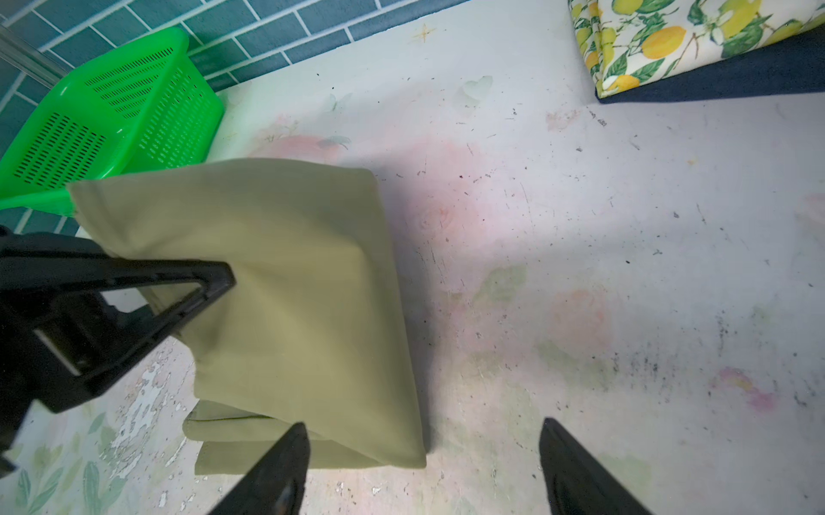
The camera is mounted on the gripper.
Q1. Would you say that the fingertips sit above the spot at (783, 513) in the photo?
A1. Yep.

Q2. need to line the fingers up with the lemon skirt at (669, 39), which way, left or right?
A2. Going by the photo, right.

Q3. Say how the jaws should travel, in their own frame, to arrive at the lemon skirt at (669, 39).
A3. Move the gripper 18.4 cm right, 13.1 cm up and 19.8 cm forward.

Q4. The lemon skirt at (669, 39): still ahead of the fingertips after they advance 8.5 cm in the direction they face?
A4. Yep.

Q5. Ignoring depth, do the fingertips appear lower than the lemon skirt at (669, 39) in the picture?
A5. Yep.

